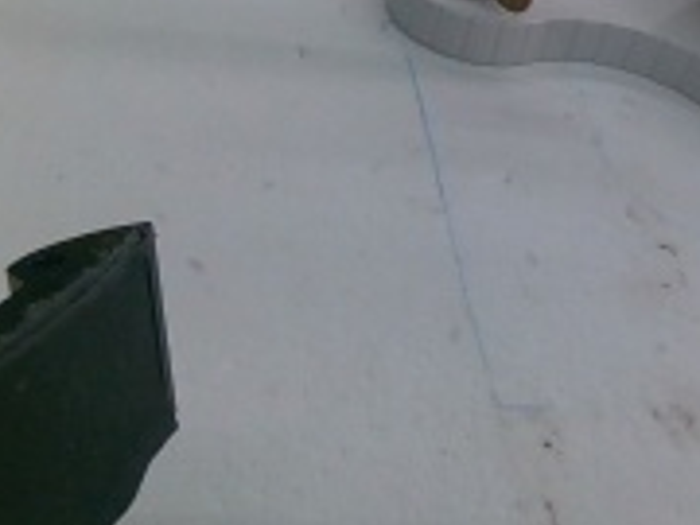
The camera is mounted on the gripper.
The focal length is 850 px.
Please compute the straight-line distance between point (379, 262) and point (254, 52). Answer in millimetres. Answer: roughly 87 mm
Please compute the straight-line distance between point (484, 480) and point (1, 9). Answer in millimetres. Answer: roughly 188 mm
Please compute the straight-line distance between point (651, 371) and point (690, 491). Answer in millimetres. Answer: roughly 31 mm
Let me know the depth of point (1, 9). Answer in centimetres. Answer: roughly 25.1 cm
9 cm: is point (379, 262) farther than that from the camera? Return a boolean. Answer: true
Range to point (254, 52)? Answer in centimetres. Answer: roughly 25.5 cm
